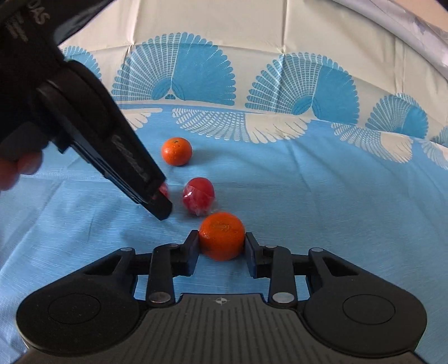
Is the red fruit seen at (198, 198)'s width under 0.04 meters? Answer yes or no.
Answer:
Yes.
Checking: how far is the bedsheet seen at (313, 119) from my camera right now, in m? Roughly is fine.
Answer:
0.41 meters.
